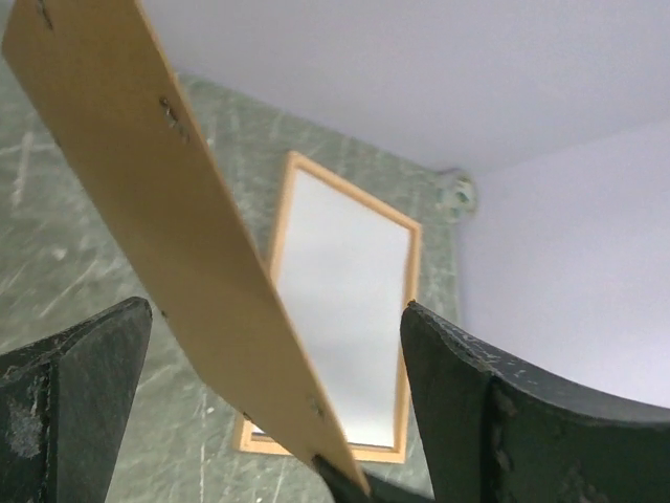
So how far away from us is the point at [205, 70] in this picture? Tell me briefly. The depth is 61.5 cm.
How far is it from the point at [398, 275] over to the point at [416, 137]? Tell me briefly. ~25.8 cm
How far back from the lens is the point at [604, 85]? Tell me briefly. Around 71.9 cm.
